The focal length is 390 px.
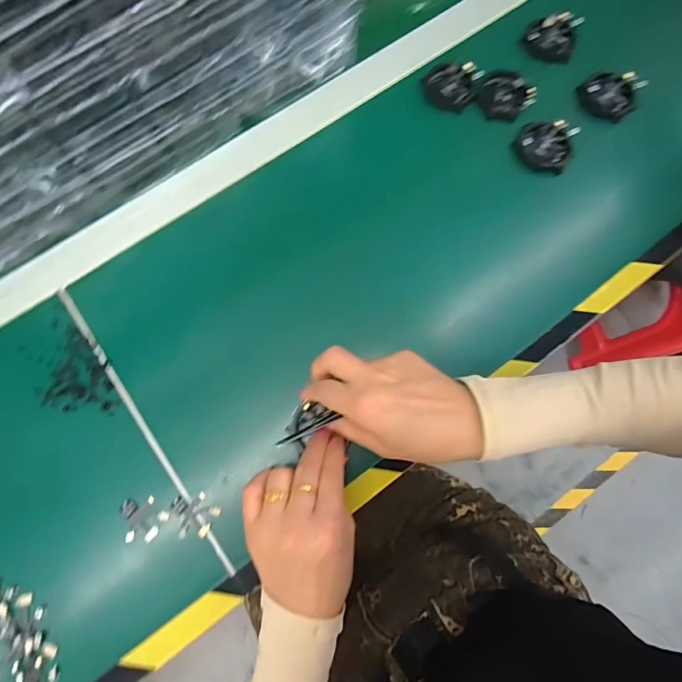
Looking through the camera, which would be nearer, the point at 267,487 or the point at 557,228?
the point at 267,487

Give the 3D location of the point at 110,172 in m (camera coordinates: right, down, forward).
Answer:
(-0.206, -0.151, 0.346)

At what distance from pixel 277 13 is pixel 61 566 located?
0.48 metres

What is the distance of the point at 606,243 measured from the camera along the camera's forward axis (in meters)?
0.70

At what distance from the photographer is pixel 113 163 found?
1.119 ft

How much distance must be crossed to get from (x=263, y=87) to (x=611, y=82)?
1.150ft

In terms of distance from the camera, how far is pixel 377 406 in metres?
0.25

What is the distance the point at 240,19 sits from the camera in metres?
0.31

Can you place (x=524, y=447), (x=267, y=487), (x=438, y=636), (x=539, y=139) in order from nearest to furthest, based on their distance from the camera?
(x=524, y=447)
(x=267, y=487)
(x=438, y=636)
(x=539, y=139)

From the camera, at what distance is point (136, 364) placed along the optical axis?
0.42m

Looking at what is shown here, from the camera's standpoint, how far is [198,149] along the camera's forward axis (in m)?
0.38

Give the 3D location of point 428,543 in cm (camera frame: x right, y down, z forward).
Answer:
(9.8, 22.5, 42.9)

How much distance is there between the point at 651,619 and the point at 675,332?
2.310 ft

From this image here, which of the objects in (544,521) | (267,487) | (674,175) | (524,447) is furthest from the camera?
(544,521)

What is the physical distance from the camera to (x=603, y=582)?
3.299ft

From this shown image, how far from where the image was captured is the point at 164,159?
1.203 ft

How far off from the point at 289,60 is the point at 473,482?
101.0 centimetres

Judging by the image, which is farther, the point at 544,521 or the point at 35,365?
the point at 544,521

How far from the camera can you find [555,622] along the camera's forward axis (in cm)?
33.8

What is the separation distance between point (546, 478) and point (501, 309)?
495 millimetres

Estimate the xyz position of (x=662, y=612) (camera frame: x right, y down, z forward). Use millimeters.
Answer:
(769, 648, 922)

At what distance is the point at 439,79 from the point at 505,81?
66mm

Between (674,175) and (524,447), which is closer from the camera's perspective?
(524,447)
